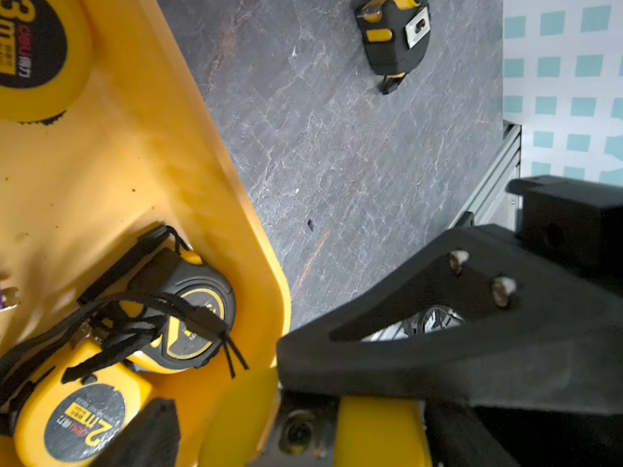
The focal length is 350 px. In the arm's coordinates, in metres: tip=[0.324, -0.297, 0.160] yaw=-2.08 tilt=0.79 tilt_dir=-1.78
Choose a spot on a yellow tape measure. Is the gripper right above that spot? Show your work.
Yellow tape measure: pixel (374, 465)
Going straight down, the gripper lands at: (292, 421)
Error right in the image ≈ -0.001 m
Error up in the image ≈ 0.008 m, after correcting for the viewing angle (in raw pixels, the point is below the landing spot)
Image right, in the arm's axes = (cos(yaw), sin(yaw)) = (cos(-2.08), sin(-2.08)) = (-0.487, -0.873)
Image up, in the arm's axes = (-sin(yaw), cos(yaw)) = (0.873, -0.487)
Move = error right × image right + error up × image up = -0.001 × (-0.487, -0.873) + 0.008 × (0.873, -0.487) = (0.007, -0.003) m
Target = tip + move = (0.324, -0.297) + (0.007, -0.003) = (0.331, -0.300) m
Length of the move = √(0.007² + (-0.003)²) = 0.008 m
Lined up (within 0.02 m)? 0.008 < 0.02, so yes
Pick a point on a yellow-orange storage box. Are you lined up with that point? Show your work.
Yellow-orange storage box: pixel (223, 200)
Going straight down, the gripper lands at: (292, 421)
Error right in the image ≈ 0.044 m, after correcting for the viewing angle (in raw pixels, the point is left of the landing spot)
Error up in the image ≈ 0.038 m
Image right, in the arm's axes = (cos(yaw), sin(yaw)) = (cos(-2.08), sin(-2.08)) = (-0.487, -0.873)
Image up, in the arm's axes = (-sin(yaw), cos(yaw)) = (0.873, -0.487)
Move = error right × image right + error up × image up = 0.044 × (-0.487, -0.873) + 0.038 × (0.873, -0.487) = (0.012, -0.057) m
Target = tip + move = (0.324, -0.297) + (0.012, -0.057) = (0.336, -0.354) m
Length of the move = √(0.012² + (-0.057)²) = 0.058 m
Lined up (within 0.02 m)? 0.058 ≥ 0.02, so no
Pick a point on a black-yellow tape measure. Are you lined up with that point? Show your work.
Black-yellow tape measure: pixel (393, 33)
Going straight down, the gripper lands at: (292, 421)
Error right in the image ≈ 0.211 m
Error up in the image ≈ 0.139 m
Image right, in the arm's axes = (cos(yaw), sin(yaw)) = (cos(-2.08), sin(-2.08)) = (-0.487, -0.873)
Image up, in the arm's axes = (-sin(yaw), cos(yaw)) = (0.873, -0.487)
Move = error right × image right + error up × image up = 0.211 × (-0.487, -0.873) + 0.139 × (0.873, -0.487) = (0.019, -0.252) m
Target = tip + move = (0.324, -0.297) + (0.019, -0.252) = (0.343, -0.549) m
Length of the move = √(0.019² + (-0.252)²) = 0.253 m
Lined up (within 0.02 m)? 0.253 ≥ 0.02, so no
